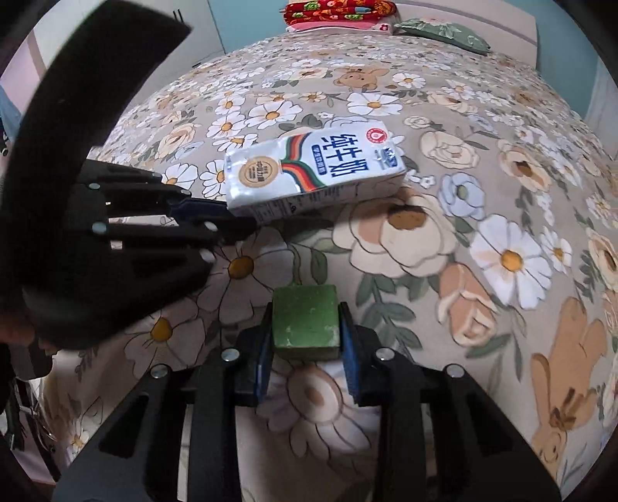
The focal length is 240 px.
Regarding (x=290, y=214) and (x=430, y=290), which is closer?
(x=430, y=290)

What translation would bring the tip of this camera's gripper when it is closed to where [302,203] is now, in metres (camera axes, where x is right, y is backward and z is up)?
(-0.004, -0.023, 0.069)

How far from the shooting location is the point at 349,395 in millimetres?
105

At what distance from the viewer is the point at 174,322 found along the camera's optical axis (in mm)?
146

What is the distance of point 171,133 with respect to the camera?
1.077ft

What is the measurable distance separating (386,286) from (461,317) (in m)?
0.05

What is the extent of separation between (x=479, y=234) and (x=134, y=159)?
1.631ft

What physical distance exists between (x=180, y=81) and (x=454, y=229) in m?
1.15

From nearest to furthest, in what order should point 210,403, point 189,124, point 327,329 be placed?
point 210,403, point 327,329, point 189,124

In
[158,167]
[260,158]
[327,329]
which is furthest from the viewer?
[158,167]

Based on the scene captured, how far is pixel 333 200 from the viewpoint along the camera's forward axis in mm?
159

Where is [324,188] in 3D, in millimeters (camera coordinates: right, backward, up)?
(11, -141, 39)

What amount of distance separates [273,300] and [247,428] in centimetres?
7.8

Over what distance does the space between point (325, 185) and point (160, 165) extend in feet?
0.85

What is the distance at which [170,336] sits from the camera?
14.0 cm

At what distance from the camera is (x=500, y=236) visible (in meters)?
0.14

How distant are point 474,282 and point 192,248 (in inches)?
6.45

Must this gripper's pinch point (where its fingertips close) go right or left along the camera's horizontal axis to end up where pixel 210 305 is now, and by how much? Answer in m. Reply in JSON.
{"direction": "left", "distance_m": 0.066}

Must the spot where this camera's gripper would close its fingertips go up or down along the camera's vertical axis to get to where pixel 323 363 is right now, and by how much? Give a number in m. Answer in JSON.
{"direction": "down", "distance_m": 0.023}

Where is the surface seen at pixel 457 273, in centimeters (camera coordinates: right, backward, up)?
(9.8, -13.2, -1.3)

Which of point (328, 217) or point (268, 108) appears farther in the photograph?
point (268, 108)

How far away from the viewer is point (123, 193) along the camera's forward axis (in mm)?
103

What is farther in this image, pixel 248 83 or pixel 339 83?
pixel 248 83

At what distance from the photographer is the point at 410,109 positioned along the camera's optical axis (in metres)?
0.25

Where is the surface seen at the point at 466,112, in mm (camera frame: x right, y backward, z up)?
(233, -242, 206)

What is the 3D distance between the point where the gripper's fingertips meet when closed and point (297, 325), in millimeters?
31

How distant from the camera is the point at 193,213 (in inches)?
5.00
